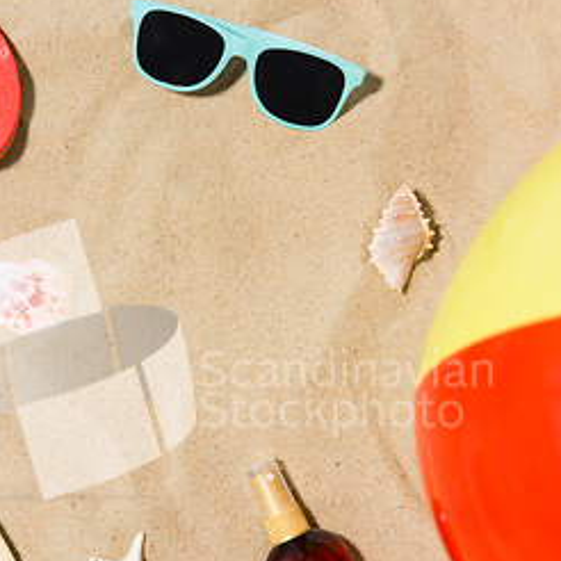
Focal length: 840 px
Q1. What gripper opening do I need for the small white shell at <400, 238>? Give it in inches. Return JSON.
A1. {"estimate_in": 1.4}

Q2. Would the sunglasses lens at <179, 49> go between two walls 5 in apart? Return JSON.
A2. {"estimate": true}

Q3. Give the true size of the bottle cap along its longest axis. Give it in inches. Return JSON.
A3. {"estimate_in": 1.8}

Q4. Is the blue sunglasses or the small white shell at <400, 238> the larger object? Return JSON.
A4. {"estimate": "blue sunglasses"}

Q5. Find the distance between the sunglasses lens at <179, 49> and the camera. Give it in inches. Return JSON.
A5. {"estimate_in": 20.6}

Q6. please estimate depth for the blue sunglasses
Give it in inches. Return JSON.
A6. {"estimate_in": 20.5}

